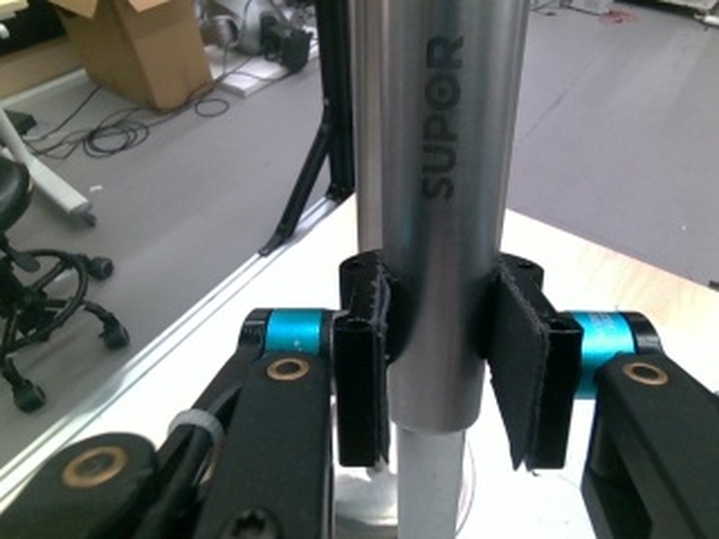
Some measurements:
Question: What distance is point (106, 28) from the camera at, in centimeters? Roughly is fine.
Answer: 180 cm

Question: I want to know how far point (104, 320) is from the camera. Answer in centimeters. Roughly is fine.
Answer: 120 cm

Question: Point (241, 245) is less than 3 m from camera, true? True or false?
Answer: true

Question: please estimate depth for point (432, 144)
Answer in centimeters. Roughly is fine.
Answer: 8 cm

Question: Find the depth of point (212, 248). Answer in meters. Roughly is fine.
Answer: 1.47 m

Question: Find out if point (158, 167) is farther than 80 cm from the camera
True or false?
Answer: true

